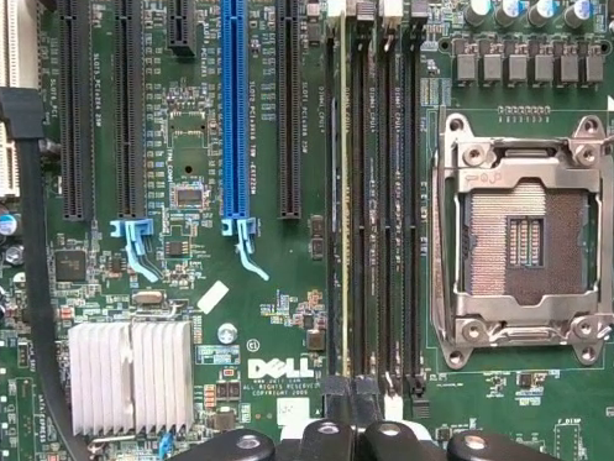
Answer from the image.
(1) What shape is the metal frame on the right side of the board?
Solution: It is roughly square, with an opening in the middle.
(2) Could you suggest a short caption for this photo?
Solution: A robot gripper reaches over a green Dell motherboard, near its memory slots.
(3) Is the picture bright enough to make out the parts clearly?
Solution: Yes, the scene is evenly lit and the parts are easy to make out.
(4) How far from the camera would you say the empty processor socket at x=526, y=240 is (centimetres)? A rough figure will do.
Solution: That's 19 centimeters.
(5) How far is it from the empty processor socket at x=526, y=240 over to the spot at x=346, y=202 (centimetres)? A rough figure will do.
Solution: Close to 8 centimeters.
(6) Would you say the finned silver heatsink at x=130, y=375 lies more than 9 centimeters from where the camera is?
Solution: Yes.
